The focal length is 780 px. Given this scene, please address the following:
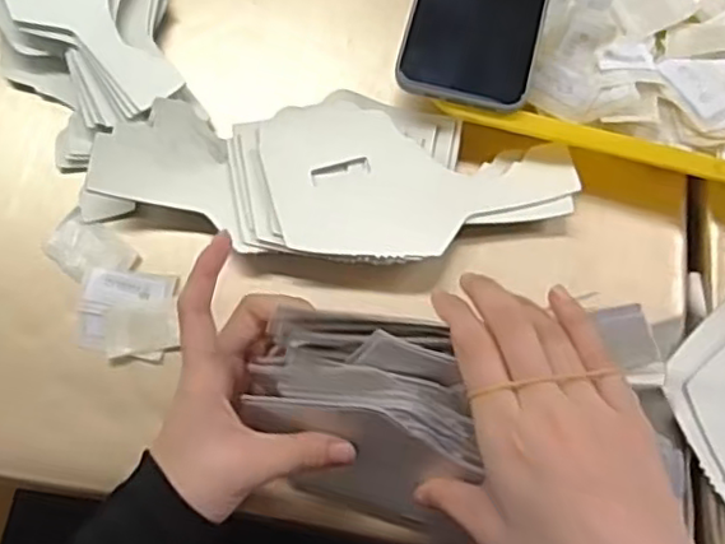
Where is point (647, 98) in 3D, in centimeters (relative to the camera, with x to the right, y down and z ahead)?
(17.7, -11.0, 47.8)

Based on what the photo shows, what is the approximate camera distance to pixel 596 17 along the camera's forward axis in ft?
1.472

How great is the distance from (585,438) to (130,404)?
0.259 m

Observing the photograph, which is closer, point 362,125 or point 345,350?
point 345,350

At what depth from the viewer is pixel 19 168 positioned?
483 millimetres

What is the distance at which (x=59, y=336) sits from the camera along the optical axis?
0.461 m

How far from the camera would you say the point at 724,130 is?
0.474m

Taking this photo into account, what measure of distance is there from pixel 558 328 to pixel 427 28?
0.202 meters

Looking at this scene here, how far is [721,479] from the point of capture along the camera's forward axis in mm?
440

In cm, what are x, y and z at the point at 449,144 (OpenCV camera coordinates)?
(5.3, -8.1, 47.3)

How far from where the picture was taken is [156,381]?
18.34 inches

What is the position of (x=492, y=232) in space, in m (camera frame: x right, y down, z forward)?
(0.080, -0.027, 0.484)

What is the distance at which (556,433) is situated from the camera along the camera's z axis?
0.339 metres

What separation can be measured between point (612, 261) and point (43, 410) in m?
0.345

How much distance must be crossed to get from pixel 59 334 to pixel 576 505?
0.988ft

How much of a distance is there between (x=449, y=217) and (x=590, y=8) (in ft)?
0.493

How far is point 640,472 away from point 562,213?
0.177m

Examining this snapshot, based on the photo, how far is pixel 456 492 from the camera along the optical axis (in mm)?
382

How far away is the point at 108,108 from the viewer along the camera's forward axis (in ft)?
1.521
